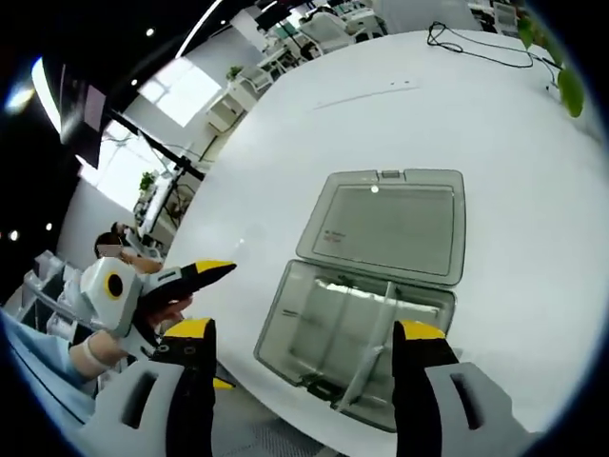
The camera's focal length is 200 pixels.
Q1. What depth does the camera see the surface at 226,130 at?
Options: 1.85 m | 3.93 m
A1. 3.93 m

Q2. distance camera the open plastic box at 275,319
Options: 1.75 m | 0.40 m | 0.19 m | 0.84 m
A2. 0.19 m

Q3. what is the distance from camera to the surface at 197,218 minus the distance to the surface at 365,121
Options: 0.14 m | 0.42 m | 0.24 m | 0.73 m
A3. 0.24 m

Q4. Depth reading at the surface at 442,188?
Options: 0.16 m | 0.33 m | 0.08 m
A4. 0.16 m

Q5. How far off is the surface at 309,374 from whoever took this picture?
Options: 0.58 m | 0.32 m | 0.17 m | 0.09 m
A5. 0.17 m

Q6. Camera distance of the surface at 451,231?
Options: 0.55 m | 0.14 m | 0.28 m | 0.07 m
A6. 0.14 m

